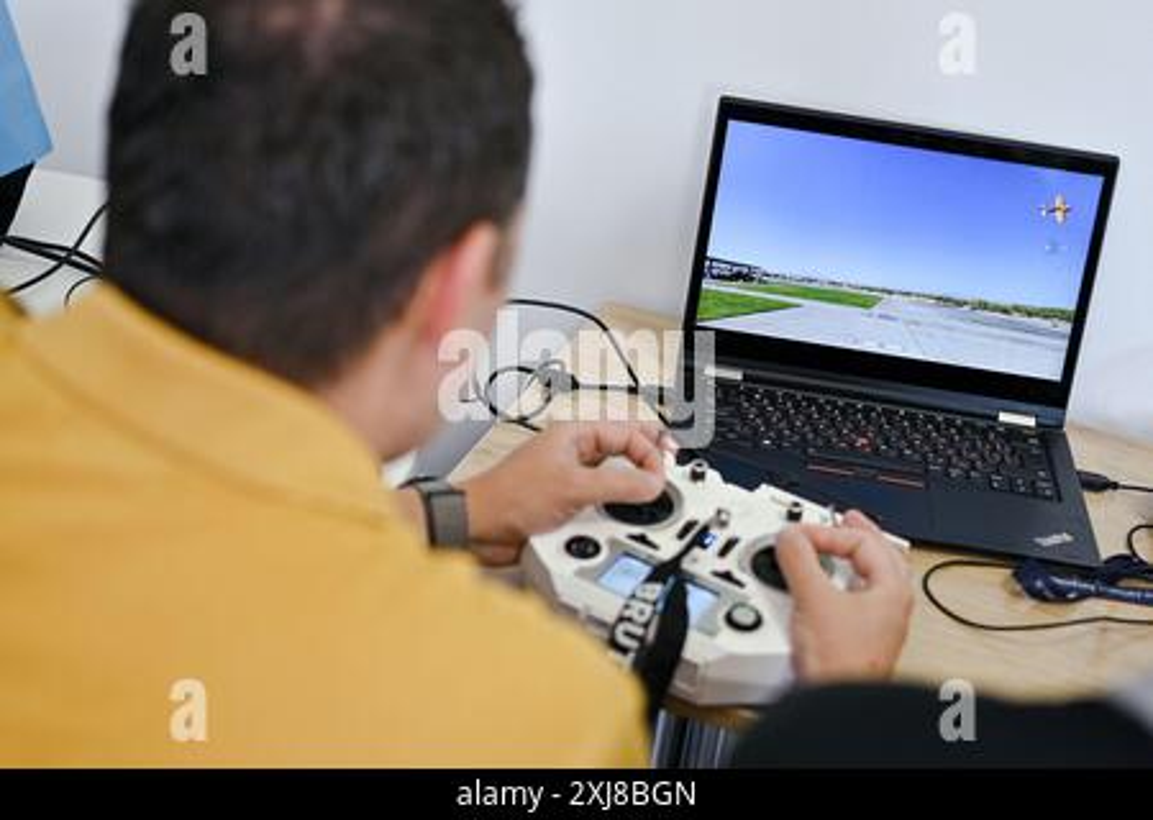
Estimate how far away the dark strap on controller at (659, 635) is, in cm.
80.9
